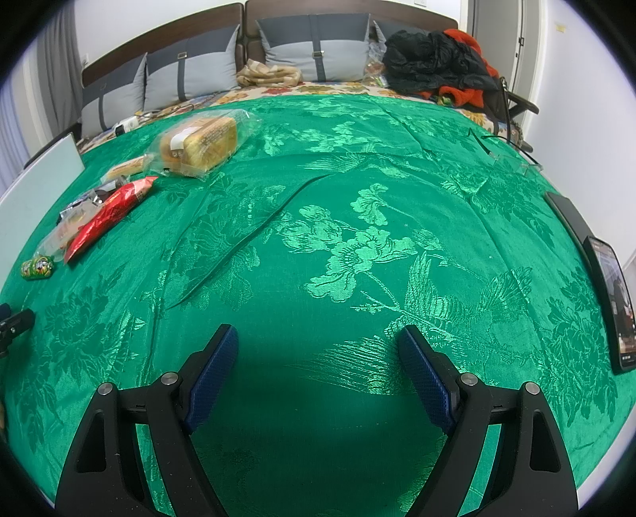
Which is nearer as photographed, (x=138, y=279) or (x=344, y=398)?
(x=344, y=398)

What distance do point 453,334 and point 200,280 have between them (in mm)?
149

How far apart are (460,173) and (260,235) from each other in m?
0.214

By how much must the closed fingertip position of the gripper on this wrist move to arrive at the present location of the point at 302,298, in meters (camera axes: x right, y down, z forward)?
(-0.008, -0.018, 0.002)

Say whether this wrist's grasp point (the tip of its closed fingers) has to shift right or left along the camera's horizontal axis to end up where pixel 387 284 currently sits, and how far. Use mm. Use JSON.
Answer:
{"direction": "right", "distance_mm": 40}

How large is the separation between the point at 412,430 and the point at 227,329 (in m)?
0.096

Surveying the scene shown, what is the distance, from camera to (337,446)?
8.3cm

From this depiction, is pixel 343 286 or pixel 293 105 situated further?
pixel 293 105

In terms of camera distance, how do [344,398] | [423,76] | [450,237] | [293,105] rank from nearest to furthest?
[344,398]
[450,237]
[293,105]
[423,76]

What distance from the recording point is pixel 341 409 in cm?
9.4

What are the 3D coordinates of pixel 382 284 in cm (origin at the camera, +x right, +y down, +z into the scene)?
(3.8, 1.2, 13.5)

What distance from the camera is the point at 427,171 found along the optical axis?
216 millimetres

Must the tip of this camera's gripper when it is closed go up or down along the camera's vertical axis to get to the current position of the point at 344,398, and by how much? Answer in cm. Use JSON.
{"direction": "down", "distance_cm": 2.4}

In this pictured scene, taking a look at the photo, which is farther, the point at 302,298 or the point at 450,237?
the point at 450,237

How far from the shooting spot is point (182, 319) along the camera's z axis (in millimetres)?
121

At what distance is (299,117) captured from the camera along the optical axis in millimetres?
329

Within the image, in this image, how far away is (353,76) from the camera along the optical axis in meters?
0.951

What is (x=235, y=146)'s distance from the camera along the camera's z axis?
0.777ft

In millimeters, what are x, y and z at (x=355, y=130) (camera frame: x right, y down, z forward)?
(52, -173, 284)

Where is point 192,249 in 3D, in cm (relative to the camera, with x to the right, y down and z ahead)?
(-8.5, -0.9, 15.3)

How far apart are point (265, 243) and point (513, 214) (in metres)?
0.230

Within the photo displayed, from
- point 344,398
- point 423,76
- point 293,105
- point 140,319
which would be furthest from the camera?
point 423,76

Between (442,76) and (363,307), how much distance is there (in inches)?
46.84

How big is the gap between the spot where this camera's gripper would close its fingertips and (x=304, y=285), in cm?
2.6

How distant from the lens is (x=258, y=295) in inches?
5.18

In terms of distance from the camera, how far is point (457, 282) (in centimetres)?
13.3

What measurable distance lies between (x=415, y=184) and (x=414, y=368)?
6.49 inches
